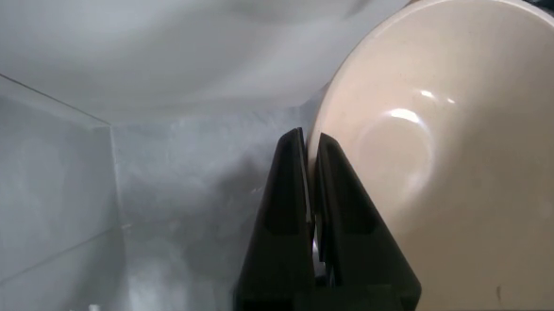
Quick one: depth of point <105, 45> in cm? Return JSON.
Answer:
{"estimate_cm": 27.6}
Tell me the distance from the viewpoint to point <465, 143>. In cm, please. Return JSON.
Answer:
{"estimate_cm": 17.1}
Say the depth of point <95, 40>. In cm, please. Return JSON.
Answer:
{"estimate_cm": 26.4}
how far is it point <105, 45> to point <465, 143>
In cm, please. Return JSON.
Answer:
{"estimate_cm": 29.5}
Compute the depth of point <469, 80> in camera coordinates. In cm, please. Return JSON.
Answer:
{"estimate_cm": 15.5}
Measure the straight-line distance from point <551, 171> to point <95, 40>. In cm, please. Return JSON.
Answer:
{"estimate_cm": 33.2}
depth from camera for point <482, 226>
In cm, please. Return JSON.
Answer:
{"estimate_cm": 16.3}
